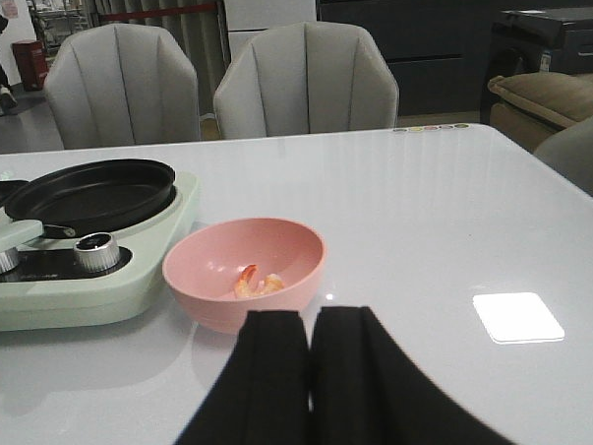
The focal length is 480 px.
Estimate depth: the point at (535, 105). Reply in plain English. The distance between the lens and the point at (535, 105) is 54.3 in.
Which is further into the scene, the point at (48, 205) or the point at (488, 145)? Reply in plain English. Ranking the point at (48, 205) and the point at (488, 145) by depth, the farther comes out as the point at (488, 145).
I need to know: is the point at (39, 297) over 8 in from the camera? Answer yes or no. Yes
